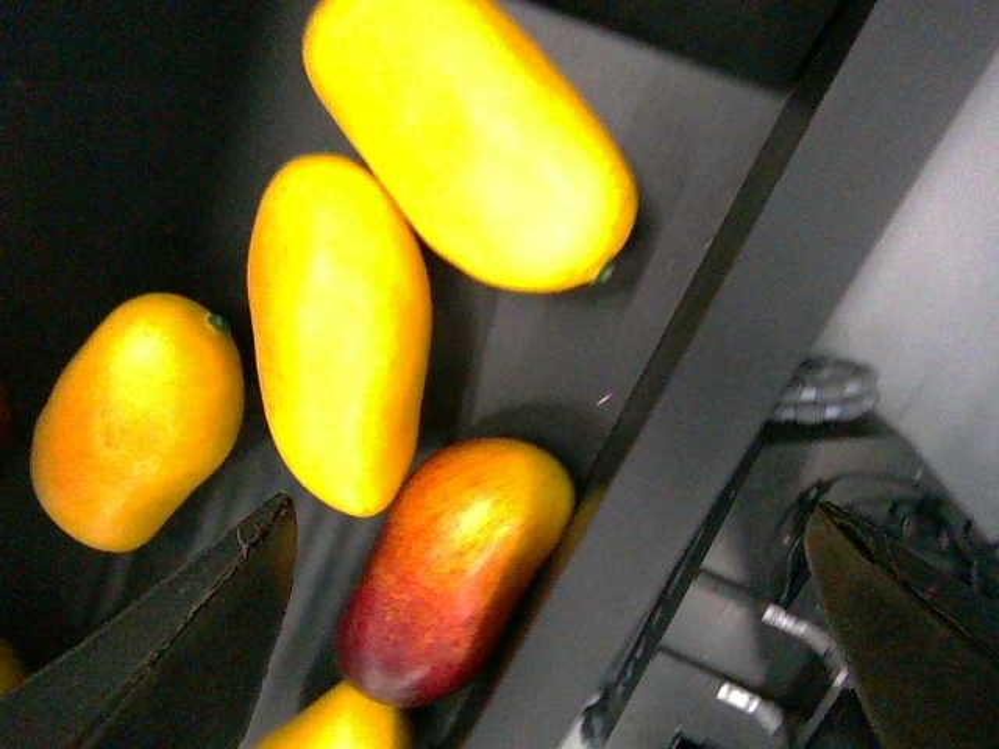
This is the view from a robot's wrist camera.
Project the fingertip-to-mango @ [341, 328] vector onto the approach axis: how long is it?
A) 2 inches B) 8 inches C) 4 inches
Answer: C)
Need the left-right offset of the mango @ [341, 328] wrt the fingertips.
A) right 2 inches B) left 2 inches
Answer: B)
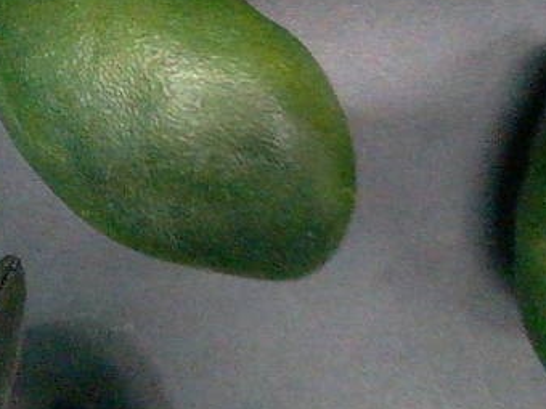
Project the fingertip-to-avocado @ [156, 108] vector onto the approach axis: how long is it? A rough figure will do.
Answer: 1 inch
